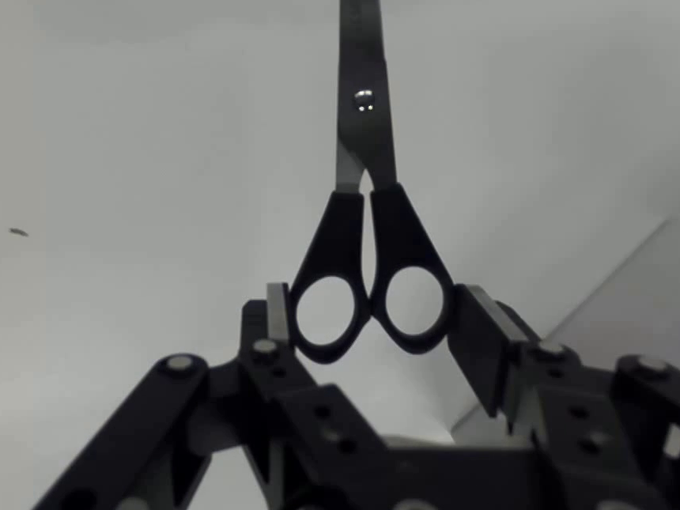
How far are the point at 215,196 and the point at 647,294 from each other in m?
0.23

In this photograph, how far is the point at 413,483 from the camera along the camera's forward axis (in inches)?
3.17

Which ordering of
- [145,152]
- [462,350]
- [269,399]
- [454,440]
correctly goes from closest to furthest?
[269,399], [462,350], [145,152], [454,440]

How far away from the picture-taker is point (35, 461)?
0.27 meters

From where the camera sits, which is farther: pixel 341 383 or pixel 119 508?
pixel 341 383

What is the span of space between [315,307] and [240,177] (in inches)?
3.17

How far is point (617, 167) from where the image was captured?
0.29 m

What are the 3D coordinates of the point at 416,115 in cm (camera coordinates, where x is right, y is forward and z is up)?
(3.3, 24.5, 6.2)

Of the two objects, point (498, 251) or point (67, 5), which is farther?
point (498, 251)

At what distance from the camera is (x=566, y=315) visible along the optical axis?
33.0 cm

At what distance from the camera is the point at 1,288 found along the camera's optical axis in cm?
22.2

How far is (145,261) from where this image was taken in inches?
9.33

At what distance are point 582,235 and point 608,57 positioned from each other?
0.09 m

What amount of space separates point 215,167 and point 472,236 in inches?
5.32

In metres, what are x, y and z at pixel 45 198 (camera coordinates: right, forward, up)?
(-0.122, 0.211, 0.023)

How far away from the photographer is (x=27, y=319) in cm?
23.2

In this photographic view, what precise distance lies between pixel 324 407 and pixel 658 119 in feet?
0.85

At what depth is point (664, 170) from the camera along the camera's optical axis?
301 mm

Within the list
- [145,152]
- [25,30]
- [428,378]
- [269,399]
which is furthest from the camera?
[428,378]

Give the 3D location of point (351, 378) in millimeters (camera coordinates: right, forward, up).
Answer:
(5, 305, -69)

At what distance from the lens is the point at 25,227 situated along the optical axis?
0.21 metres

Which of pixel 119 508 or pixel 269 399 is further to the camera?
pixel 269 399

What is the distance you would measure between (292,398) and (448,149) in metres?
0.18
